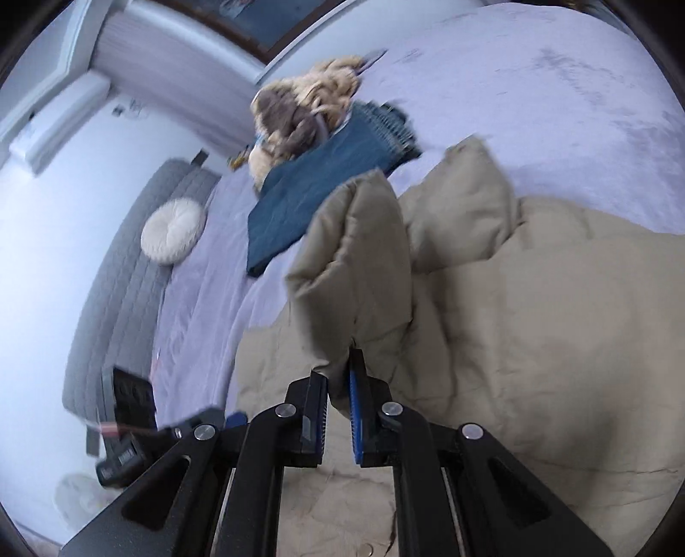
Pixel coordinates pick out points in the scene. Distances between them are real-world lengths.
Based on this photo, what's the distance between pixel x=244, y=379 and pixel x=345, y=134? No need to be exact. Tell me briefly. It comes to 19 inches.
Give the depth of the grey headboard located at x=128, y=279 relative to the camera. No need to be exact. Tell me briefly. The grey headboard located at x=128, y=279 sits about 41 inches away.
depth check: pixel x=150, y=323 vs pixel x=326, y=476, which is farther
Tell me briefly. My answer is pixel x=150, y=323.
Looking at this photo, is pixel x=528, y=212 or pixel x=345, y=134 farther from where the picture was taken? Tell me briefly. Pixel x=345, y=134.
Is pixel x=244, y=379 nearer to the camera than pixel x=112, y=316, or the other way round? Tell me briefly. Pixel x=244, y=379 sits closer.
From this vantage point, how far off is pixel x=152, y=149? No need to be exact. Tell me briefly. Approximately 54 inches.
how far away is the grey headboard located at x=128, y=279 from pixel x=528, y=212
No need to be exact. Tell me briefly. Somewhere around 59 inches.
